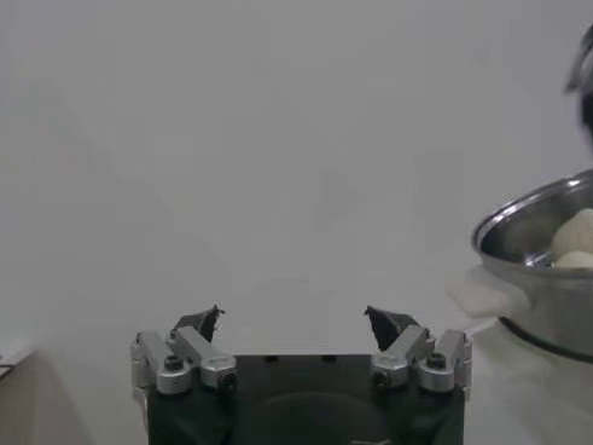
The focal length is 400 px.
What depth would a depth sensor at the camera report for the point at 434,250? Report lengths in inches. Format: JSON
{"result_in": 25.5}
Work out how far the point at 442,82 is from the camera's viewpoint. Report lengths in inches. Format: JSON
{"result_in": 23.6}
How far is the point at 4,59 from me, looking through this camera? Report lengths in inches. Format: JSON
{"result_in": 22.7}
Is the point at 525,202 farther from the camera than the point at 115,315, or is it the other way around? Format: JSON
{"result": "point at 115,315"}
